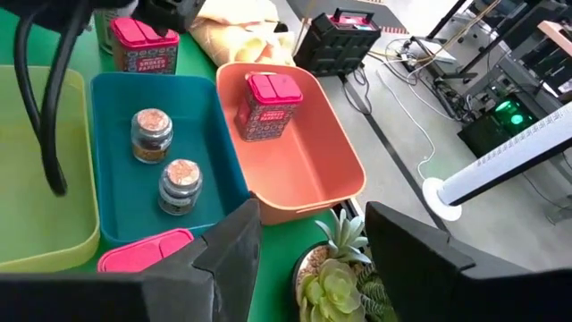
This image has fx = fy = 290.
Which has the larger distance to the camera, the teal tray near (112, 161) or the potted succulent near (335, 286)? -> The teal tray
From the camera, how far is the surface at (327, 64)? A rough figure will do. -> 2.0m
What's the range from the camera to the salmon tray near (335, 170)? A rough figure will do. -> 0.4m
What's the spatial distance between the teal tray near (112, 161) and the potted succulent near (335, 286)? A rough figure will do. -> 0.3m
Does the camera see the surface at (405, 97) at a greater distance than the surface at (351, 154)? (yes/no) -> Yes
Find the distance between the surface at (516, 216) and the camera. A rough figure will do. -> 2.2m
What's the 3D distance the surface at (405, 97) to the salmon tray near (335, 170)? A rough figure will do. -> 2.4m
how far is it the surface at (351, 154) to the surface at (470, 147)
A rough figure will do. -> 2.6m
